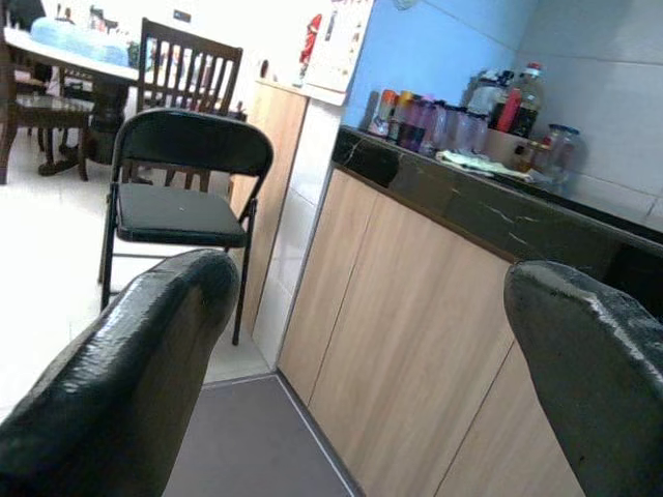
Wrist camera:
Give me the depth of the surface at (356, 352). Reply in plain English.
The camera is separated from the surface at (356, 352) by 1109 millimeters.
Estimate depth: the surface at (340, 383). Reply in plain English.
From the lens, the surface at (340, 383) is about 1166 millimeters away.
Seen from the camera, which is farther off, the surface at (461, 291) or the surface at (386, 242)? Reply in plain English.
Of the surface at (461, 291) and the surface at (386, 242), the more distant from the viewpoint is the surface at (386, 242).
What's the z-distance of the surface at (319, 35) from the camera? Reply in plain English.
Measured from the camera, the surface at (319, 35) is 1238 millimeters away.
